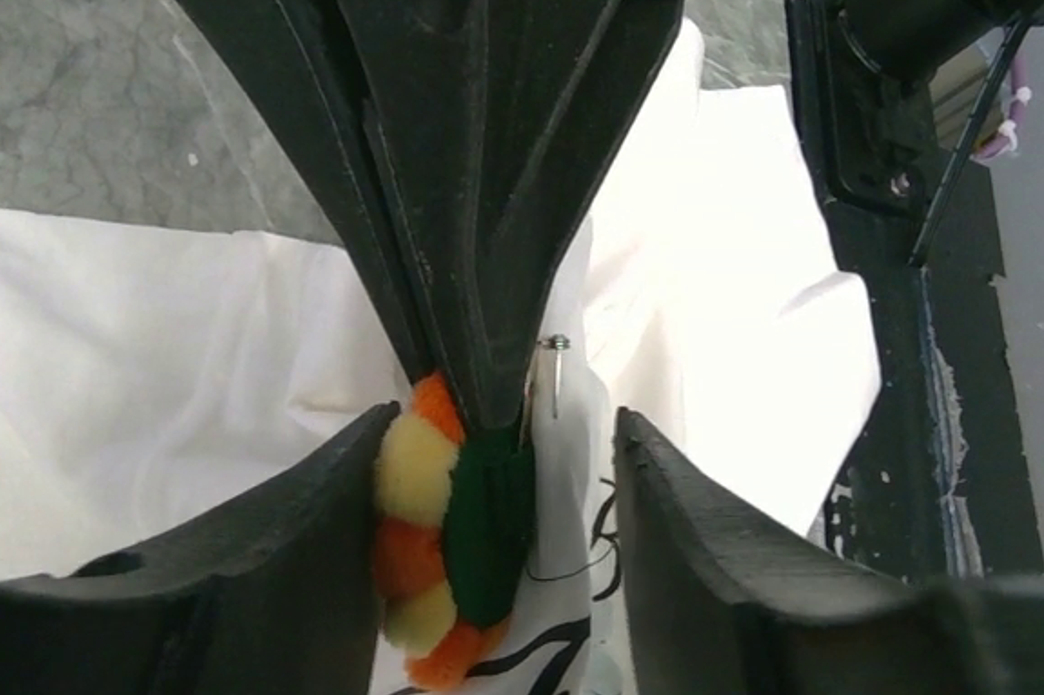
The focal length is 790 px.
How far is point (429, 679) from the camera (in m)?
0.13
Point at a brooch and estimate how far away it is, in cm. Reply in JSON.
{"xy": [449, 528], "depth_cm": 12.6}
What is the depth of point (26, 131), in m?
0.24
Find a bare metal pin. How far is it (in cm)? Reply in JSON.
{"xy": [554, 374], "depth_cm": 14.3}
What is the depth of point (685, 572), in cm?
8.0
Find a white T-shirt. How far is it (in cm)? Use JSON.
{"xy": [46, 365], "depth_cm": 21.5}
